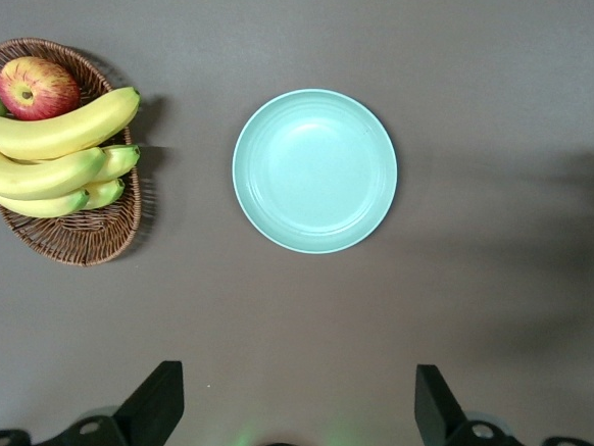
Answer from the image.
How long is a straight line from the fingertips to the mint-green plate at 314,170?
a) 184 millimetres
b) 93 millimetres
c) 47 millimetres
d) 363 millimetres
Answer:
d) 363 millimetres
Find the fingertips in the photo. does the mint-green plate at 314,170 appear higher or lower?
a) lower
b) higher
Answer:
b) higher
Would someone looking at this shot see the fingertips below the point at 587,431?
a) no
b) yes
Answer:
a) no
